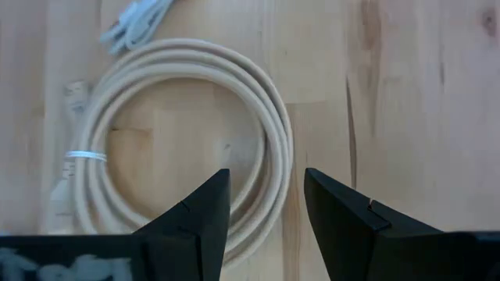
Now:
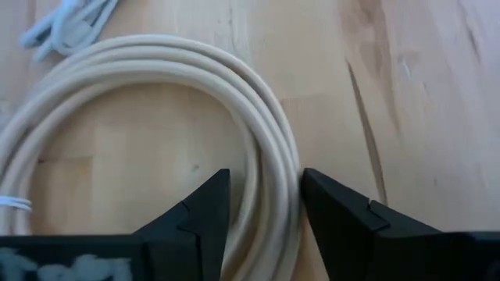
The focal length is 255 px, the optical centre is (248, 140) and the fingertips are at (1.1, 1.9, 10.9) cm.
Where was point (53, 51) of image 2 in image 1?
[124, 48]
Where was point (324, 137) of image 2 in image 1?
[319, 135]
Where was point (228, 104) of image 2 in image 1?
[246, 101]
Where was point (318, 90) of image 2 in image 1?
[321, 99]
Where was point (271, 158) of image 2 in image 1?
[273, 146]
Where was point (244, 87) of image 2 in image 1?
[258, 91]
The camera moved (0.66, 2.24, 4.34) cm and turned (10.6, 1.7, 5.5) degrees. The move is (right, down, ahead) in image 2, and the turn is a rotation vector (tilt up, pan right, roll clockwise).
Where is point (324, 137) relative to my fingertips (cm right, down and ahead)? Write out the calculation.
In image 1: (319, 135)
Lens distortion: small
Without the rotation = (319, 135) rotated by (-10.6, -1.7, -5.5) degrees = (313, 176)
Disparity in y = 176 - 137 = 39 px
Pixels from centre = 176 - 140 = 36 px
Depth = (focal length * move down - pixels from centre * move ahead) / disparity = (255 * 2.24 - 36 * 4.34) / 39 = (571.2 - 156.24) / 39 = 414.96 / 39 = 10.6 cm
Right of the camera = (x - centre x) * depth / focal length = (324 - 248) * 10.6 / 255 = 3.2 cm
Down from the camera = (y - centre y) * depth / focal length = (137 - 140) * 10.6 / 255 = -0.1 cm
Offset = (right, down, depth) - fingertips = (3.2, -0.1, 10.6) - (1.1, 1.9, 10.9) = (2.1, -2.0, -0.3) cm
Between the fingers? no
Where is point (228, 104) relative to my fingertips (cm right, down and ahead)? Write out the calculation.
In image 1: (246, 101)
Lens distortion: small
Without the rotation = (246, 101) rotated by (-10.6, -1.7, -5.5) degrees = (237, 149)
Disparity in y = 149 - 104 = 45 px
Pixels from centre = 149 - 140 = 9 px
Depth = (focal length * move down - pixels from centre * move ahead) / disparity = (255 * 2.24 - 9 * 4.34) / 45 = (571.2 - 39.06) / 45 = 532.14 / 45 = 11.8 cm
Right of the camera = (x - centre x) * depth / focal length = (228 - 248) * 11.8 / 255 = -0.9 cm
Down from the camera = (y - centre y) * depth / focal length = (104 - 140) * 11.8 / 255 = -1.7 cm
Offset = (right, down, depth) - fingertips = (-0.9, -1.7, 11.8) - (1.1, 1.9, 10.9) = (-2.0, -3.6, 0.9) cm
Between the fingers? no
